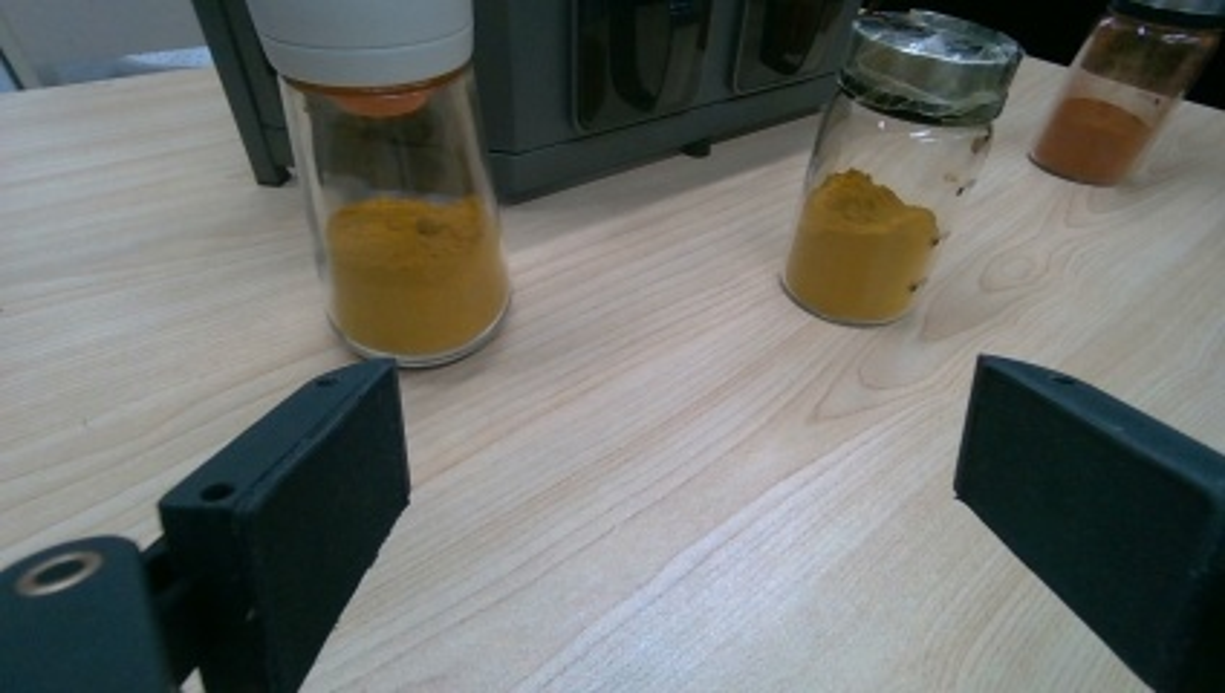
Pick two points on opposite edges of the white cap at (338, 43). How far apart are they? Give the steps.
Real size ≈ 5.2 cm
Edges: (261, 43), (472, 43)
Size in pixels = 472 - 261 = 211 px
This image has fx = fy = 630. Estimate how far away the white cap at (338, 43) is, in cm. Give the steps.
Distance from the camera = focal length · real size / size in pixels = 630 · 5.2 / 211 = 15.5 cm
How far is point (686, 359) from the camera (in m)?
0.232
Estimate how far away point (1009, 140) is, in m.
0.407
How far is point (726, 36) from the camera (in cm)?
32.0
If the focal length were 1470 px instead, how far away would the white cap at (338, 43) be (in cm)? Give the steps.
Distance from the camera = focal length · real size / size in pixels = 1470 · 5.2 / 211 = 36.2 cm
